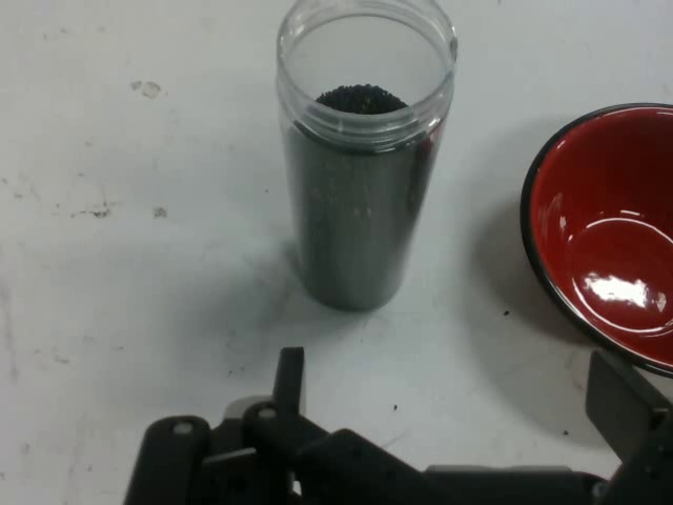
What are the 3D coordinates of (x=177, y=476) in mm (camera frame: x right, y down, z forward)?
(-26, 37, 106)

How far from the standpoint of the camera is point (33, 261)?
14.74 inches

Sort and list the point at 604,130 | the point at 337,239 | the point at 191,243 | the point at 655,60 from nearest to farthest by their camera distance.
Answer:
the point at 337,239 → the point at 604,130 → the point at 191,243 → the point at 655,60

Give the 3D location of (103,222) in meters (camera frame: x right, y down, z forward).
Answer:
(-0.140, -0.018, 0.385)

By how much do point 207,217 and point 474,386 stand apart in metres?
0.18

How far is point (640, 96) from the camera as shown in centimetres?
42.7

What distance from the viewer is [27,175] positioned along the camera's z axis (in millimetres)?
399

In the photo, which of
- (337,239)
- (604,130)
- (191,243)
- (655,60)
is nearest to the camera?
(337,239)

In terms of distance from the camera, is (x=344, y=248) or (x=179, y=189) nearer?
(x=344, y=248)

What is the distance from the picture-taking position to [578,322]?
0.30m

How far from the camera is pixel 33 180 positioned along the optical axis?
39.7cm

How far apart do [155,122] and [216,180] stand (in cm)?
6.1

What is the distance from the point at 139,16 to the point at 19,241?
184mm

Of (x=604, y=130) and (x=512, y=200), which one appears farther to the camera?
(x=512, y=200)

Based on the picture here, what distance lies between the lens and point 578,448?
33.0 cm

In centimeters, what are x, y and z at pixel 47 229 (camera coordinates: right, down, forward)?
(-17.2, -1.3, 38.3)

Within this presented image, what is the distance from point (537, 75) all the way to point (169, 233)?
265 mm

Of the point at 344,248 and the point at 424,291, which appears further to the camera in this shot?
the point at 424,291

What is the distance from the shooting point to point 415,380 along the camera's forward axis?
1.131ft

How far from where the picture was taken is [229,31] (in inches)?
17.67

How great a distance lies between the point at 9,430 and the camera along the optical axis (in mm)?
333

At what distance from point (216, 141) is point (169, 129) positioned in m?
0.03

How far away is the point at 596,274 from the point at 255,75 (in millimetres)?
252
